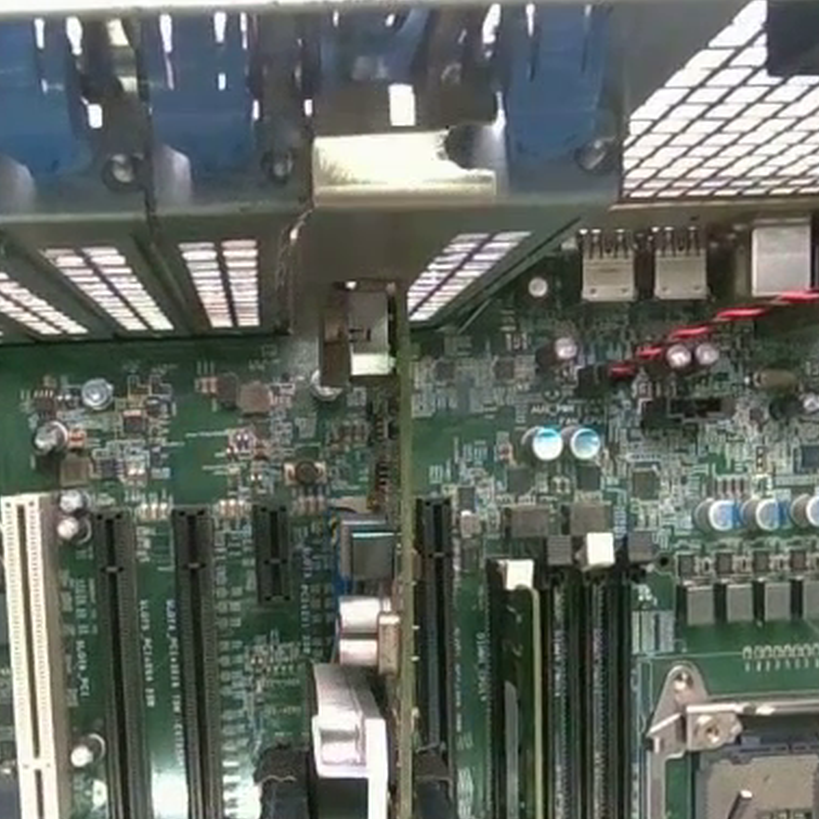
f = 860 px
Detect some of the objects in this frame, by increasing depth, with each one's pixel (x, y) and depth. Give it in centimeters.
1. black expansion slot: [434, 514], 21.5 cm
2. blue capacitor: [544, 445], 21.7 cm
3. black expansion slot: [269, 523], 21.7 cm
4. blue capacitor: [583, 445], 21.8 cm

